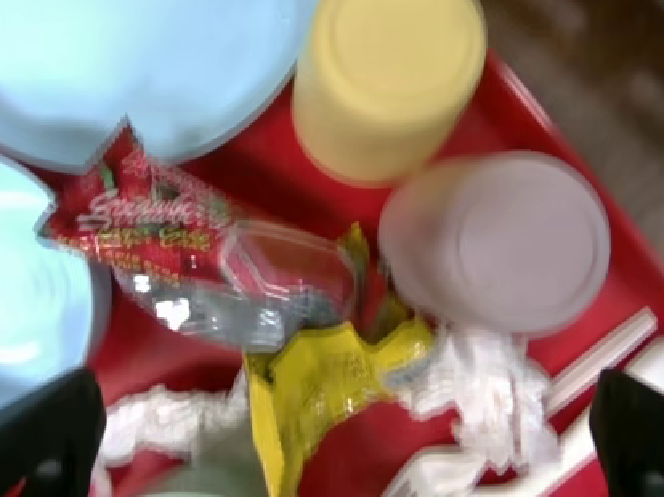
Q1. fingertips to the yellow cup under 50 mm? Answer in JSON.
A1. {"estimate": false}

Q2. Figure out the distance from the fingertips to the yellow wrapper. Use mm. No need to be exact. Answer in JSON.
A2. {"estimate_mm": 110}

